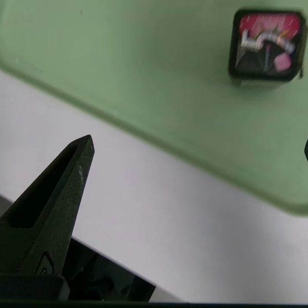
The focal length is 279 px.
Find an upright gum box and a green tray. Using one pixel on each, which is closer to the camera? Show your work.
Upright gum box: pixel (267, 44), depth ≈ 16.3 cm
Green tray: pixel (155, 98), depth ≈ 26.6 cm
Compare the depths: 16.3 < 26.6
Closer to the camera: upright gum box
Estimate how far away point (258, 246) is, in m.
0.268
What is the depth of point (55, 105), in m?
0.294
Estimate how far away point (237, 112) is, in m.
0.251
